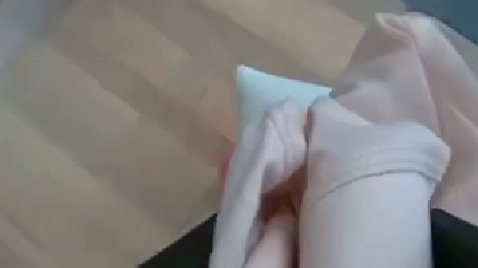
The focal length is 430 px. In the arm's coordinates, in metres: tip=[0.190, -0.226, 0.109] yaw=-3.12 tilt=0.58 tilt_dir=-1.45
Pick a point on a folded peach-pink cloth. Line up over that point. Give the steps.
Folded peach-pink cloth: pixel (360, 252)
Where the gripper would land: (337, 226)
Offset right in the image ~ 0.003 m
Offset up in the image ~ -0.006 m
Image right, in the arm's axes = (cos(yaw), sin(yaw)) = (cos(-3.12), sin(-3.12)) = (-1.000, -0.022)
Image up, in the arm's axes = (-sin(yaw), cos(yaw)) = (0.022, -1.000)
Move = offset right * image right + offset up * image up = 0.003 * (-1.000, -0.022) + (-0.006) * (0.022, -1.000) = (-0.003, 0.006) m
Goal = tip + move = (0.190, -0.226) + (-0.003, 0.006) = (0.187, -0.220) m
Length of the move = sqrt((-0.003)**2 + 0.006**2) = 0.007 m
Lined up before the move (within 0.02 m)? 0.007 < 0.02, so yes
